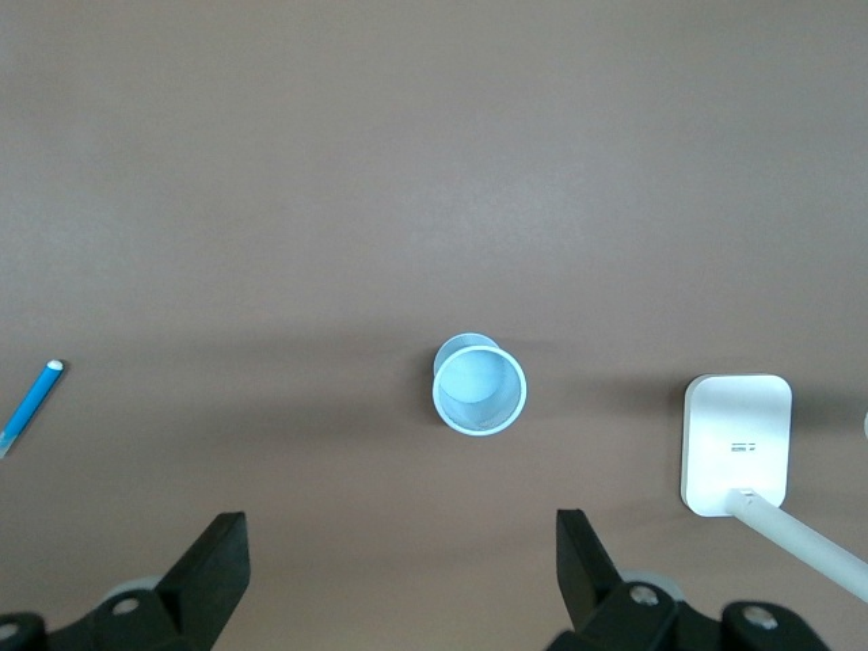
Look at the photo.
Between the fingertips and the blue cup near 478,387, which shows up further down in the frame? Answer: the fingertips
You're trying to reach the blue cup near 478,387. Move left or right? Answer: right
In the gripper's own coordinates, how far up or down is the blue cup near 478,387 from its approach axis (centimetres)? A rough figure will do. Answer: 6 cm down
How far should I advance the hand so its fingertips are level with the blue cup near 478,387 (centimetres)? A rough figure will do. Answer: 42 cm
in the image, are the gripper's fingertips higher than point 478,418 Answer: no
